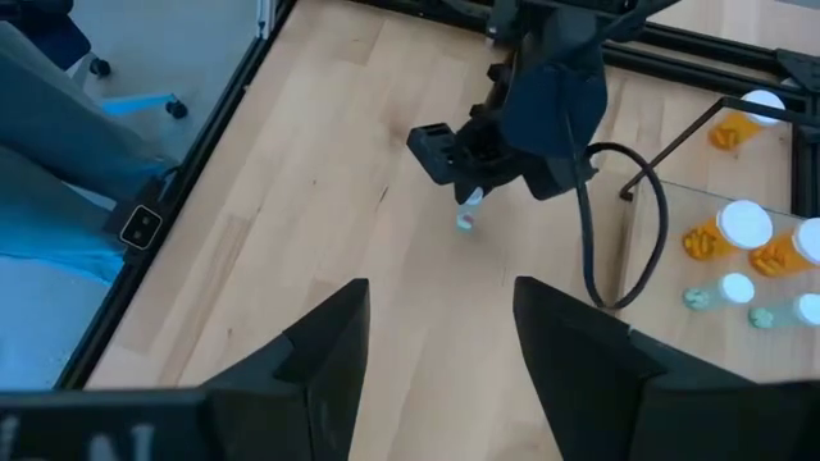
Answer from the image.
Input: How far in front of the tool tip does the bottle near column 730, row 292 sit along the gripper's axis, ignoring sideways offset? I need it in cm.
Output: 22.0 centimetres
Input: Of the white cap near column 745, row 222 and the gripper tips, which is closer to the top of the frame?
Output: the white cap near column 745, row 222
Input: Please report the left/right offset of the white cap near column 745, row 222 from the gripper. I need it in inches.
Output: right 11.9 inches
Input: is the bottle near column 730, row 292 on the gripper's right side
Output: yep
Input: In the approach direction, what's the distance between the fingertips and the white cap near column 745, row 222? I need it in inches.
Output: 10.2 inches
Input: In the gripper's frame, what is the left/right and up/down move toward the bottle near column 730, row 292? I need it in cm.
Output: right 27.4 centimetres, down 12.6 centimetres
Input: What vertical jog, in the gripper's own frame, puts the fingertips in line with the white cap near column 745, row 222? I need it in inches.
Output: down 2.9 inches
